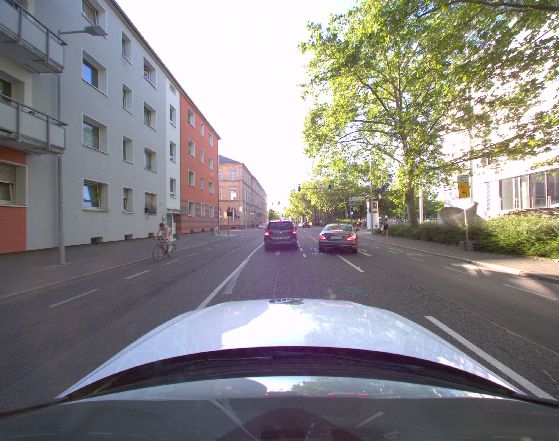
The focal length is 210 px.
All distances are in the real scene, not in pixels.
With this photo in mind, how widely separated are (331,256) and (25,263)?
35.6ft

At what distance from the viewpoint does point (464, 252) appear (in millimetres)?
9308

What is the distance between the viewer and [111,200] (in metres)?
10.2

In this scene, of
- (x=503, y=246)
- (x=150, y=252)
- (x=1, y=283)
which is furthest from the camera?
(x=150, y=252)

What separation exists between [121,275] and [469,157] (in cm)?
1948

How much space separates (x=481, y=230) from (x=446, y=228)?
1680 millimetres

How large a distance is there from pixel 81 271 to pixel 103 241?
334cm

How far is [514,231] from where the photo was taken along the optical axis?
809cm

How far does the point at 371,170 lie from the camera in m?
19.1

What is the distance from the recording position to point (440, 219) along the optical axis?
502 inches

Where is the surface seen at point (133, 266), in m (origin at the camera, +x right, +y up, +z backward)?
(-5.70, -1.79, -7.94)

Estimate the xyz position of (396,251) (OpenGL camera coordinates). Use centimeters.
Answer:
(574, -161, -1059)

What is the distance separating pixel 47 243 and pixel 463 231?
57.6ft

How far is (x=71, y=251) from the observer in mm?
8461

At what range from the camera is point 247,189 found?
160ft

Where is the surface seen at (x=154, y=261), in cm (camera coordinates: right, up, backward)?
(-545, -178, -886)

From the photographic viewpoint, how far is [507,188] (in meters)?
21.3

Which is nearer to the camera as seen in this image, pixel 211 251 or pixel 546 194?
pixel 211 251

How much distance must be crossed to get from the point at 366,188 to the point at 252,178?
2954 cm

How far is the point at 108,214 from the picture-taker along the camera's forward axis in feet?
33.0

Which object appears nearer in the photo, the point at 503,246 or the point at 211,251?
the point at 503,246

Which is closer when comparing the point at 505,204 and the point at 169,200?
the point at 169,200

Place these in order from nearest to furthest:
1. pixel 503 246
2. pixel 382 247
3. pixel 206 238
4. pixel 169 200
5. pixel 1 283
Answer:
1. pixel 1 283
2. pixel 503 246
3. pixel 382 247
4. pixel 169 200
5. pixel 206 238
